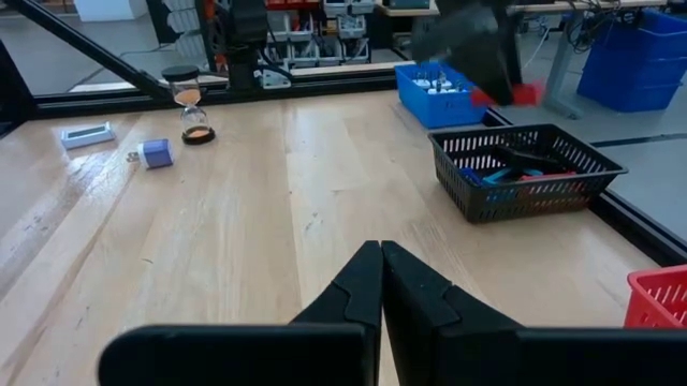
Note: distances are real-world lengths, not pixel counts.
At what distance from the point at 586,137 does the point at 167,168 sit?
8.471ft

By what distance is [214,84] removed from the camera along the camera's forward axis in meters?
0.647

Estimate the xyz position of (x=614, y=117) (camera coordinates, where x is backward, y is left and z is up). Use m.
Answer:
(-2.509, -1.962, 0.557)

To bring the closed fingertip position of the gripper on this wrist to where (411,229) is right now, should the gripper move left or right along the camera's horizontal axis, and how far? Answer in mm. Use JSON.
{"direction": "right", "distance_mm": 53}

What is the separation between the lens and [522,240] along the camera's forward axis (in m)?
0.318

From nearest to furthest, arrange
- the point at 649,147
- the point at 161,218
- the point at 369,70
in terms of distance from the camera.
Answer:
1. the point at 161,218
2. the point at 369,70
3. the point at 649,147

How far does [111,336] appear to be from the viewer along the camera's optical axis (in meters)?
0.248

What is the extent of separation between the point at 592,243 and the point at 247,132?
0.449 m

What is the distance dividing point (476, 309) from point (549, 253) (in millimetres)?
289

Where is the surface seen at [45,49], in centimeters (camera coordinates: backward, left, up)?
(-372.6, 324.2, 155.8)

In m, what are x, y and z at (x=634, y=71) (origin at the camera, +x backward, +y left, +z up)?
(-2.379, -2.002, 0.847)

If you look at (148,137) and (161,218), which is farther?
(148,137)

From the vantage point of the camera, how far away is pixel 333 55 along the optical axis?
85.49 inches

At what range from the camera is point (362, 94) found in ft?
2.114

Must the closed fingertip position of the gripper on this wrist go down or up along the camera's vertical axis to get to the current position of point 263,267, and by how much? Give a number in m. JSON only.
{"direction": "down", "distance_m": 0.045}

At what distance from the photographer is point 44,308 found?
0.883 feet

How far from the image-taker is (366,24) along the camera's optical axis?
209.4cm

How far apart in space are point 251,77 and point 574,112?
8.724ft

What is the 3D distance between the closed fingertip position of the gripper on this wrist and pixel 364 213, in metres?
0.248

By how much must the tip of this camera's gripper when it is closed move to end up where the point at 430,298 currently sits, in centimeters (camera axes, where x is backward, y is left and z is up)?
(4.1, -0.6, -0.2)

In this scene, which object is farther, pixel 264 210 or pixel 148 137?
pixel 148 137

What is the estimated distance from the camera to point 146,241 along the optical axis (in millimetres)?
329

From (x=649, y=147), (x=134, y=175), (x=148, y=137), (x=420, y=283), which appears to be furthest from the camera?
(x=649, y=147)

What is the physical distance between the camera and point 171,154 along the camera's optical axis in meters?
0.442

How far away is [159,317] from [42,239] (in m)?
0.179

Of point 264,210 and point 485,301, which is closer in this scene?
point 485,301
